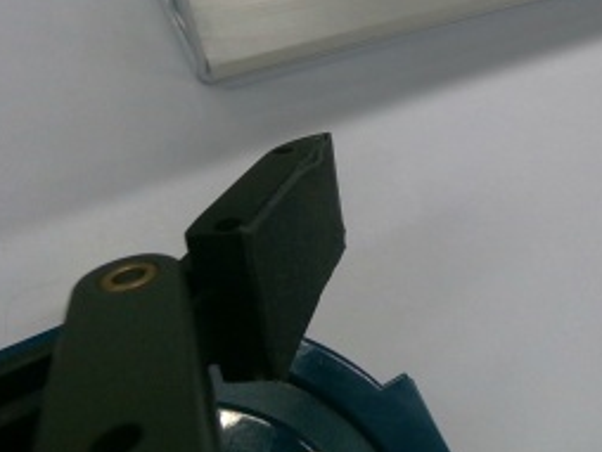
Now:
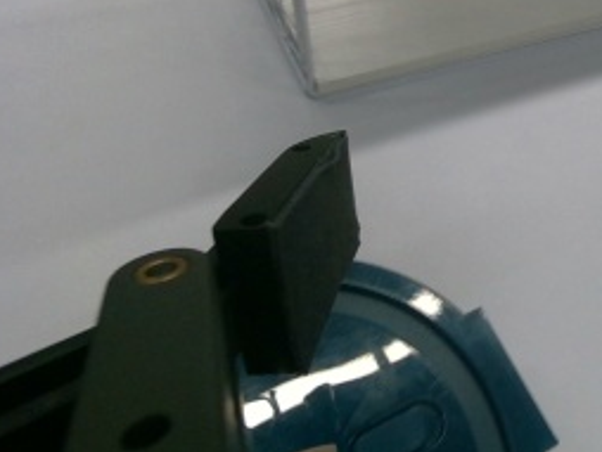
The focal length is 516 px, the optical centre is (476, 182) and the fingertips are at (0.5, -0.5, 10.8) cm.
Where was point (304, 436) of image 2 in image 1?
out of view
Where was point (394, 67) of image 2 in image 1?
[309, 44]
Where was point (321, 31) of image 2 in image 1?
[214, 1]
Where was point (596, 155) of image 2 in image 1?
[558, 145]
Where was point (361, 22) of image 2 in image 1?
out of view
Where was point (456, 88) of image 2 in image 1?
[387, 68]
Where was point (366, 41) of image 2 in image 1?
[273, 13]
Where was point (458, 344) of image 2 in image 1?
[372, 432]
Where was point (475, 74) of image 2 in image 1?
[411, 51]
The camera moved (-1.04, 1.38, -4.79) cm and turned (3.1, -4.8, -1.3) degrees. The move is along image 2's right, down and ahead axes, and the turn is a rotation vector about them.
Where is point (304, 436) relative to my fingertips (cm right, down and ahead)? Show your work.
In image 1: out of view, so can't triangulate
Estimated depth: about 15.5 cm
Right of the camera = (x - centre x) * depth / focal length = (304 - 476) * 15.5 / 516 = -5.2 cm
Down from the camera = (y - centre y) * depth / focal length = (436 - 182) * 15.5 / 516 = 7.6 cm
From the fingertips = (right, down, depth) - fingertips = (-5.2, 7.6, 15.5) - (0.5, -0.5, 10.8) = (-5.7, 8.1, 4.7) cm
Would closing now pinch that exact spot? no
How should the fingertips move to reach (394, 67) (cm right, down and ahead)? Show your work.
In image 1: (309, 44)
Lens distortion: small
With the camera's turn undone = (309, 44) rotated by (-3.1, 4.8, 1.3) degrees = (360, 73)
Parallax in x = 360 - 394 = -34 px
Pixels from centre = 360 - 476 = -116 px
Depth = (focal length * move right - pixels from centre * move ahead) / parallax = (516 * (-1.04) - (-116) * (-4.79)) / (-34) = (-536.64 - 555.64) / (-34) = -1092.28 / (-34) = 32.1 cm
Right of the camera = (x - centre x) * depth / focal length = (394 - 476) * 32.1 / 516 = -5.1 cm
Down from the camera = (y - centre y) * depth / focal length = (67 - 182) * 32.1 / 516 = -7.2 cm
From the fingertips = (right, down, depth) - fingertips = (-5.1, -7.2, 32.1) - (0.5, -0.5, 10.8) = (-5.6, -6.7, 21.3) cm
Would closing now pinch that exact spot? no
